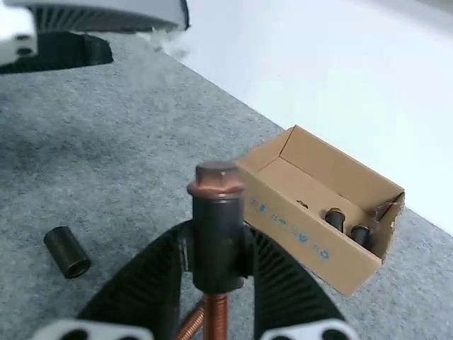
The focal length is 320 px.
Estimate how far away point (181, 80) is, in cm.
53.0
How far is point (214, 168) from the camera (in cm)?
11.0
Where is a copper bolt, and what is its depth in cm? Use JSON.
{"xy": [218, 179], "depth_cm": 11.0}
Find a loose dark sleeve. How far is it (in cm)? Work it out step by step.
Pixel: (66, 252)
Opposite edges: (52, 229), (81, 274)
Size in the image = √((81 − 52)² + (274 − 229)²) = 54 px
Real size ≈ 3.8 cm
Distance from the camera = focal length × real size ÷ size in the image = 320 × 3.8 ÷ 54 = 22.5 cm
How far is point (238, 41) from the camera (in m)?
0.514
